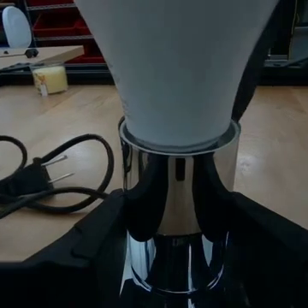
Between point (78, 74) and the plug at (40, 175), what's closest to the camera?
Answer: the plug at (40, 175)
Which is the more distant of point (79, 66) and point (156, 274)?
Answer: point (79, 66)
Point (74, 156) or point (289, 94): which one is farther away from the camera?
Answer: point (289, 94)
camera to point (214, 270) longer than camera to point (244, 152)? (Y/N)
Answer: N
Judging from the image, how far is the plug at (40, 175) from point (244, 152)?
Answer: 16.3 cm
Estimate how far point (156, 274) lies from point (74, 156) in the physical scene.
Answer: 17.0 cm
